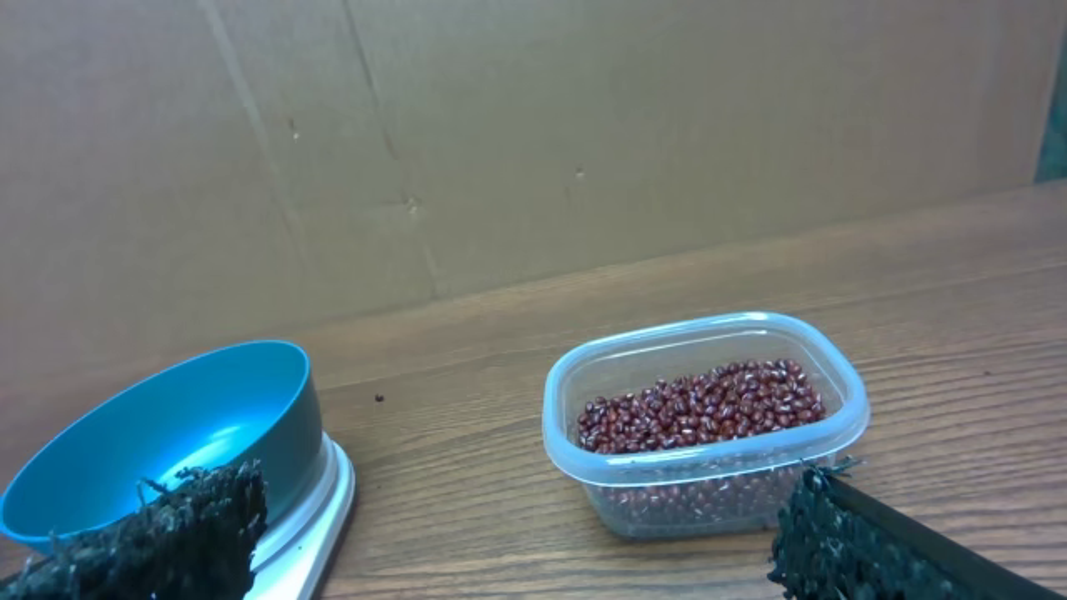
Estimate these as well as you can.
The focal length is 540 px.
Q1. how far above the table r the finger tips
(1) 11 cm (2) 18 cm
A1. 2

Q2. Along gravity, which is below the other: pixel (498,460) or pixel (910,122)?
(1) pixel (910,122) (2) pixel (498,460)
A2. 2

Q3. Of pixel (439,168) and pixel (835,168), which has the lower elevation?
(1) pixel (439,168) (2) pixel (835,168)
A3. 2

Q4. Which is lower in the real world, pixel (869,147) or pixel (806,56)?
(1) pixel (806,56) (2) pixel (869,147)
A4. 2

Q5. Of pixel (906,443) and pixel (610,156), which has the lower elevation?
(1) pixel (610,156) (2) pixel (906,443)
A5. 2

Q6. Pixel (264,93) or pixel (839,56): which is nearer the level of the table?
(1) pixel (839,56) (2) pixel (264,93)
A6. 1

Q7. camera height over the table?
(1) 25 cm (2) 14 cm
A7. 1

